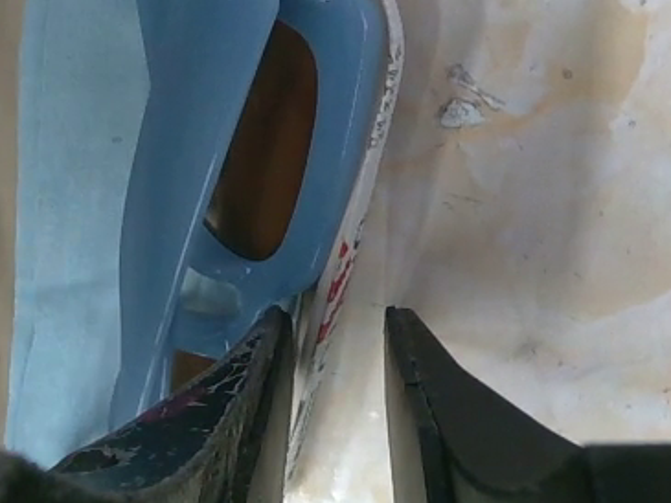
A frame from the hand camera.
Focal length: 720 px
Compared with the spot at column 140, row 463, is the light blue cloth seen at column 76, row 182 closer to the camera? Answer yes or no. No
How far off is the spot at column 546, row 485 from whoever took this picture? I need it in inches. 1.6 inches
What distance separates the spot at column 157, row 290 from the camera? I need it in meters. 0.141 meters
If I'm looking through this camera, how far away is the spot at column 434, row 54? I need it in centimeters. 12.9 centimeters
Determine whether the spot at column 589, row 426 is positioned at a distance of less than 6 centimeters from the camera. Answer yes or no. No
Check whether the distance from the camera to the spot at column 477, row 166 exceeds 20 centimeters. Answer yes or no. No
